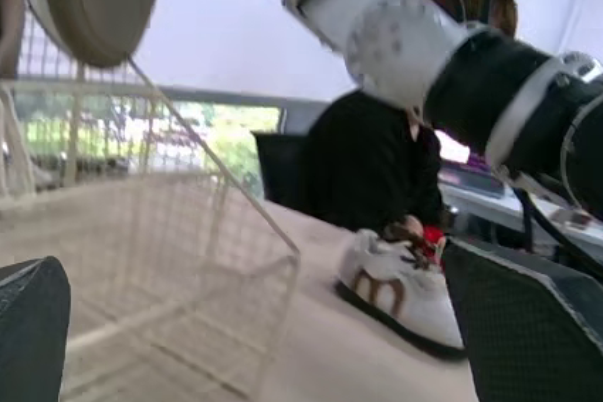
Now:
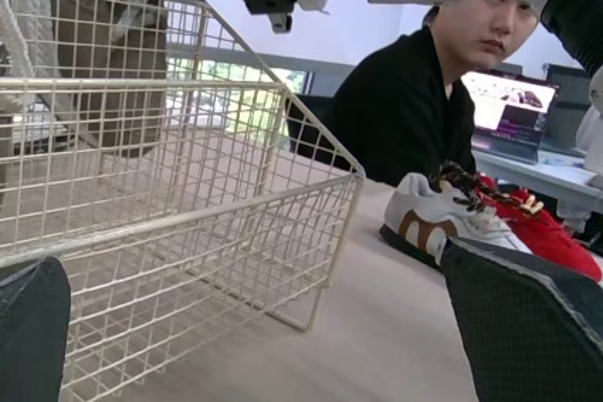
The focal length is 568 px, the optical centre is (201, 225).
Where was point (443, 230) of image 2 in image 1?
[392, 288]
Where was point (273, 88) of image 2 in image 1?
[217, 175]
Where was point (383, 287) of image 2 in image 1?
[332, 347]
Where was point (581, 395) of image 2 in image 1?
on the gripper
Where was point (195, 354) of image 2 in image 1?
out of view
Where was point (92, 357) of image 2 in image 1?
out of view
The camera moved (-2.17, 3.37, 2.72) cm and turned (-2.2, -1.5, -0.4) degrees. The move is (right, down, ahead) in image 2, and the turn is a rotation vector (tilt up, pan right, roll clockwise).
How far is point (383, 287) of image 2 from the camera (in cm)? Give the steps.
In image 1: (332, 347)
Lens distortion: small
With the camera's turn undone = (332, 347) rotated by (2.2, 1.5, 0.4) degrees = (346, 326)
Parallax in y = 326 - 287 = 39 px
Pixels from centre = 326 - 225 = 101 px
Depth = (focal length × move down - pixels from centre × move ahead) / parallax = (568 × 3.37 - 101 × 2.72) / 39 = (1914.16 - 274.72) / 39 = 1639.44 / 39 = 42.0 cm
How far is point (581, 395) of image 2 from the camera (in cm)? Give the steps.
In image 1: it moves with the camera, so can't triangulate
Depth ≈ 6.5 cm
